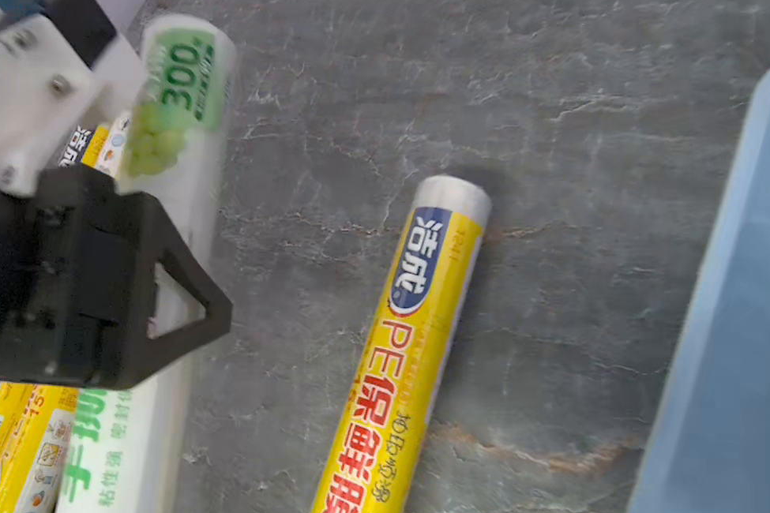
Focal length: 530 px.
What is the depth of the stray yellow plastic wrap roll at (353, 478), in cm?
22.5
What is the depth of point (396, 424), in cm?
23.7
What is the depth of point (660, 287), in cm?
24.0
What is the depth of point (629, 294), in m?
0.24
